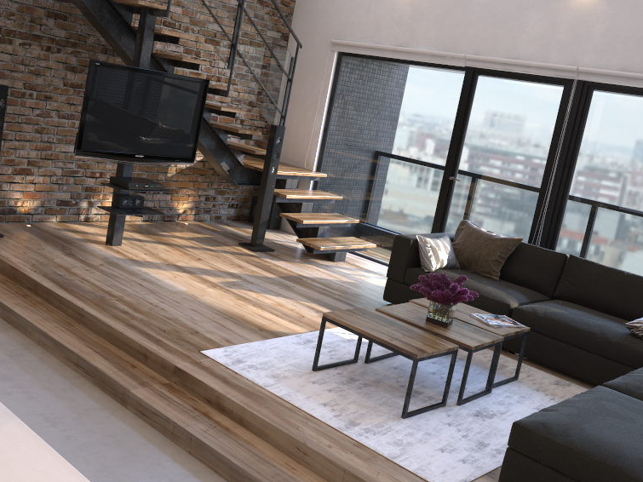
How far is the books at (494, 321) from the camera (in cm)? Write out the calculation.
Endpoints: (472, 317), (521, 323)
Actual size ≈ 31.1 cm
Apparent size = sqrt((521 - 472)^2 + (323 - 317)^2) = 49 px
Focal length ≈ 760 px
Distance from the camera = focal length * actual size / apparent size = 760 * 31.1 / 49 = 482.4 cm
